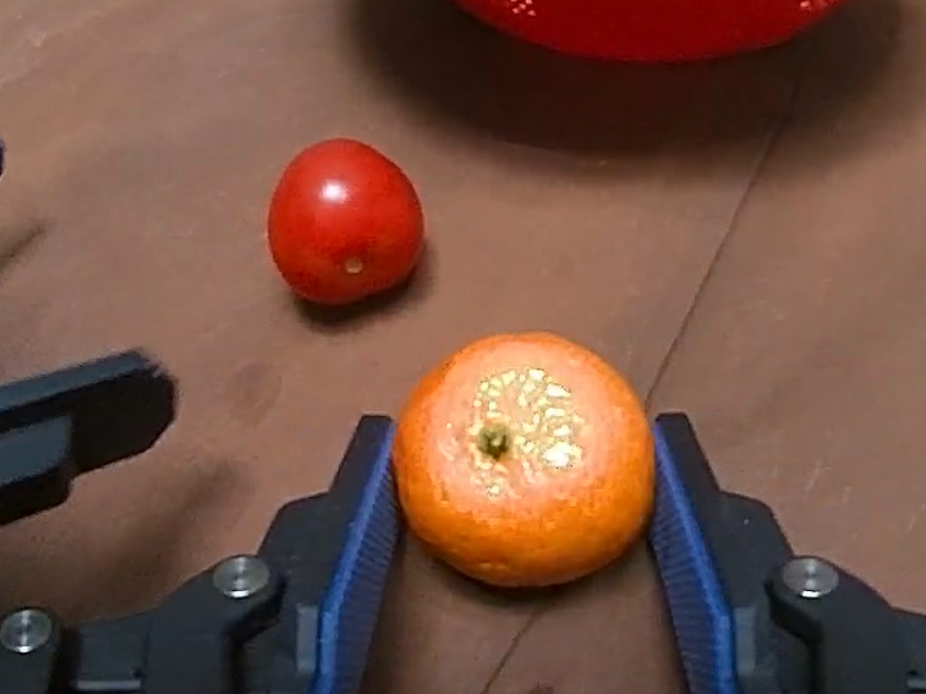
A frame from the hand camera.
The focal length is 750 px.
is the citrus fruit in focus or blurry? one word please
focused

2 inches: is the red tomato located at (344, 222) wider than that? Reply YES or NO.
NO

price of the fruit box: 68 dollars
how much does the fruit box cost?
68 dollars

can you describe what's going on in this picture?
a black gripper with blue inner pads is positioned around an orange citrus fruit on a brown surface. a small red tomato sits nearby, and part of a shiny red object shows at the top edge. another dark piece of equipment pokes in from the left.

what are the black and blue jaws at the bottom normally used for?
gripping and picking things up

